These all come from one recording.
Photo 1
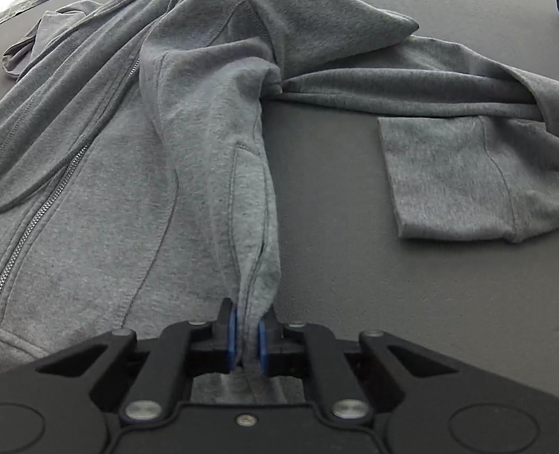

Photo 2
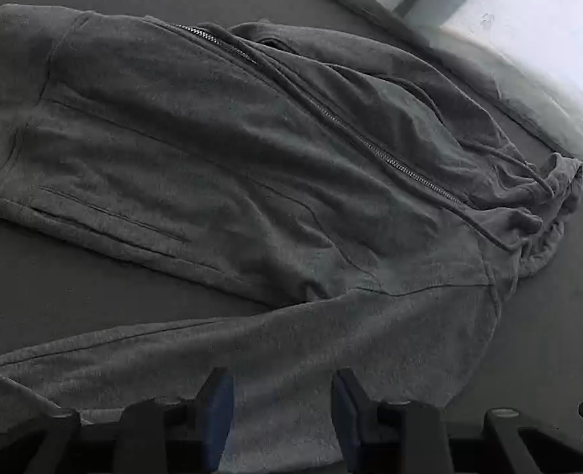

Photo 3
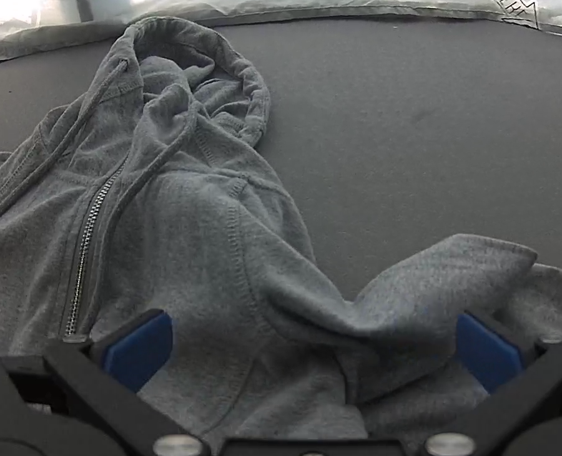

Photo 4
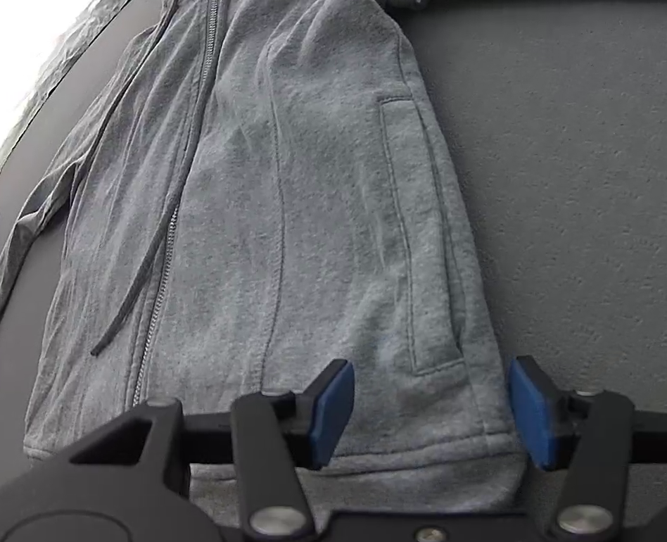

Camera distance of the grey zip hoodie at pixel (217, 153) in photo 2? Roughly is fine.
35 cm.

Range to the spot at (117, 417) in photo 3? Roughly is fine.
7 cm.

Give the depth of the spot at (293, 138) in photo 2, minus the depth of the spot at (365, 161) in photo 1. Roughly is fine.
15 cm.

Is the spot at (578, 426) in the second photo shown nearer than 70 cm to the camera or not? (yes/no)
Yes.

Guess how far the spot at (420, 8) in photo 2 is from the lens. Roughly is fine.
51 cm.

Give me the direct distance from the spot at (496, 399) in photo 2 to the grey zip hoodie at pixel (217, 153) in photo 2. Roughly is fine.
32 cm.

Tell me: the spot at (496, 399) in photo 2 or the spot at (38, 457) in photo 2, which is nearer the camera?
The spot at (38, 457) in photo 2.

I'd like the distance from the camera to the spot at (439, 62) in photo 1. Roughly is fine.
26 cm.

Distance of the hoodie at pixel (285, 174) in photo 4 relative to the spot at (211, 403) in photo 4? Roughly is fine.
11 cm.

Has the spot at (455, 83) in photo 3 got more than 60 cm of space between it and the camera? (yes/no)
No.

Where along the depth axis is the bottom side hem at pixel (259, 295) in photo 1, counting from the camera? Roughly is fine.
12 cm.

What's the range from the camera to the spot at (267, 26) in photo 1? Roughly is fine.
23 cm.

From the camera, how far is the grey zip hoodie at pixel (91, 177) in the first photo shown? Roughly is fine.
22 cm.

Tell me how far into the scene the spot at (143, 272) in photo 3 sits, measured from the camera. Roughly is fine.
23 cm.

